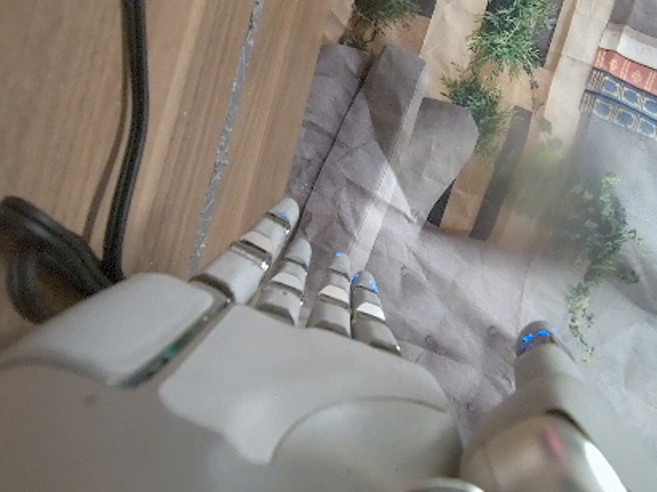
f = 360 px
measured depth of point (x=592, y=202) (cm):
49.5
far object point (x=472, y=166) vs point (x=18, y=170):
point (x=472, y=166)
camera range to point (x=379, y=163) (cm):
55.0
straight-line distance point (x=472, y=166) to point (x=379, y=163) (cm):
14.1
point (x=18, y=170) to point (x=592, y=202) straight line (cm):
61.7
